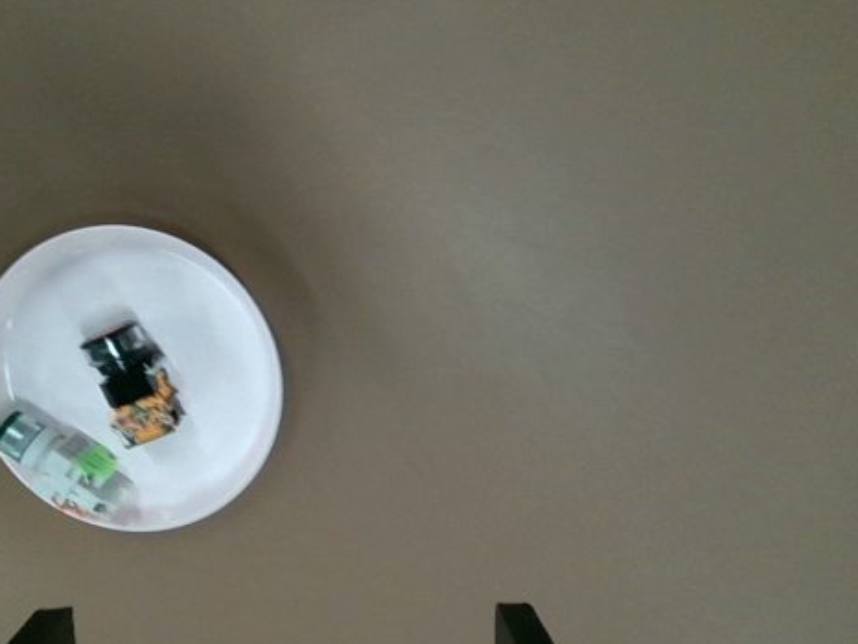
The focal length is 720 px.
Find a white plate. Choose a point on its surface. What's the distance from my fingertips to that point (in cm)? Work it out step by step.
Where the fingertips would meet: pixel (285, 617), depth ≈ 16.4 cm
White plate: pixel (92, 276), depth ≈ 40.9 cm
Ahead = object depth - fingertip depth = 40.9 - 16.4 = 24.5 cm
Right of the fingertips ≈ -12.7 cm
Down from the fingertips ≈ -10.6 cm
Distance = √(ahead² + right² + down²) = √(24.5² + (-12.7)² + (-10.6)²) = 29.6 cm
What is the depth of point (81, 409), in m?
0.430
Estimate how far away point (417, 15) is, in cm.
37.5
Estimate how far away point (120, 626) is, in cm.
47.1
